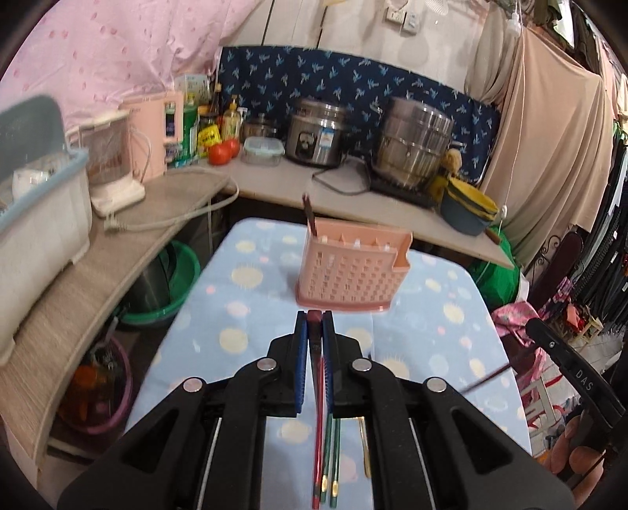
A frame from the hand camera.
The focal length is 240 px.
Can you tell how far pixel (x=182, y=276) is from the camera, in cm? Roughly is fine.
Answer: 68
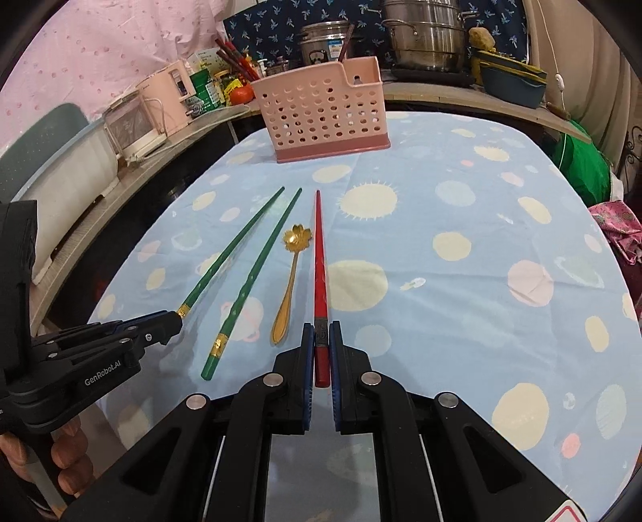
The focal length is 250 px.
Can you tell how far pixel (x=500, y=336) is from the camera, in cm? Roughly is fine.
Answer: 14
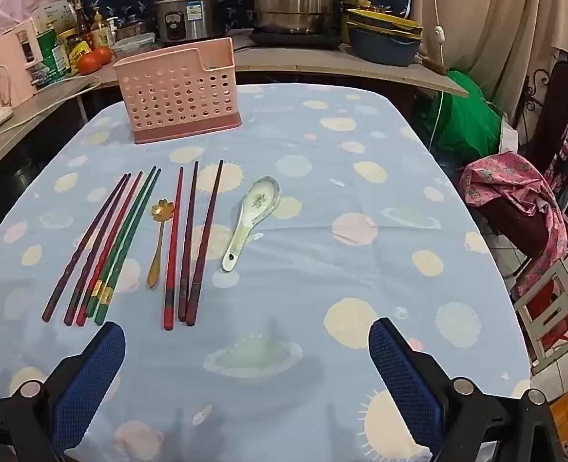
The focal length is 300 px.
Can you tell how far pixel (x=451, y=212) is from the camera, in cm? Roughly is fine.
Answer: 34
